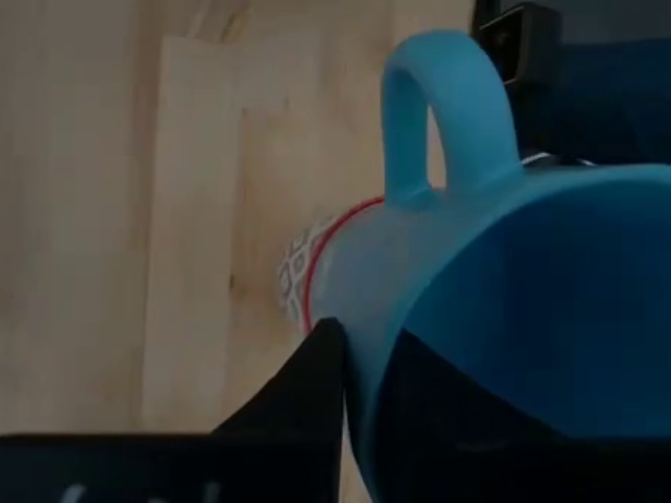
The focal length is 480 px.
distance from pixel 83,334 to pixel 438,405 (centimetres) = 24.9
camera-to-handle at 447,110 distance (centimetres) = 8.6
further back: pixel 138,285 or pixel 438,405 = pixel 138,285
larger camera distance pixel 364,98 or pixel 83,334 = pixel 364,98
